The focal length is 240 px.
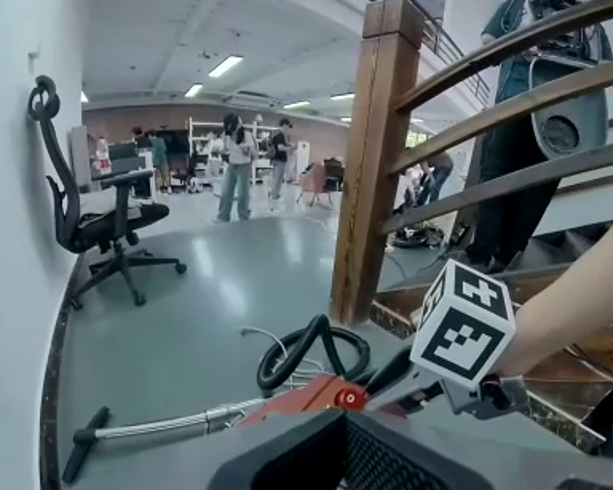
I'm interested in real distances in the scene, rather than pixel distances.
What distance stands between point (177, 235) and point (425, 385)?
2464 mm

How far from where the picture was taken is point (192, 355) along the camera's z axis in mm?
847

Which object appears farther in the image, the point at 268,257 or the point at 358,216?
the point at 268,257

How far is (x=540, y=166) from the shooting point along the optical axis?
1.463 ft

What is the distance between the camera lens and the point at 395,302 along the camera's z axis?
38.92 inches

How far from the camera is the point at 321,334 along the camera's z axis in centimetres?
77.0

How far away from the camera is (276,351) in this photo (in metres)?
0.844

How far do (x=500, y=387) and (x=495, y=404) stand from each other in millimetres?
19

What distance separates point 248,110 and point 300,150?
7.924 ft

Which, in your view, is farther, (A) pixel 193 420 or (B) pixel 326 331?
(B) pixel 326 331

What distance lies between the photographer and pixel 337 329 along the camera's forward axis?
0.981 m

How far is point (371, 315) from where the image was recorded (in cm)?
109.1

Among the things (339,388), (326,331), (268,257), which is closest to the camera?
(339,388)

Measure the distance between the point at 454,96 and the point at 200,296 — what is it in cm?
612.5

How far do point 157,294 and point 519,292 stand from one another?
1.656 meters

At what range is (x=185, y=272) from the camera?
152.0cm

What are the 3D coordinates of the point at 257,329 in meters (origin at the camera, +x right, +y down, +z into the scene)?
(-0.219, 0.361, 1.006)

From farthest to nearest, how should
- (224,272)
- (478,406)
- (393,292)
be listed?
1. (224,272)
2. (393,292)
3. (478,406)

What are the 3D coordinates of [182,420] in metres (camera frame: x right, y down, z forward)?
(-0.367, 0.467, 0.537)

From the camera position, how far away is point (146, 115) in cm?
543.6

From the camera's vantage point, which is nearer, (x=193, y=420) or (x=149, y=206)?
(x=193, y=420)

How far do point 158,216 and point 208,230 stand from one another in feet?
3.987

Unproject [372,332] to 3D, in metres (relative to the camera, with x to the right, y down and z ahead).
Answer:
(0.296, 0.393, 1.008)
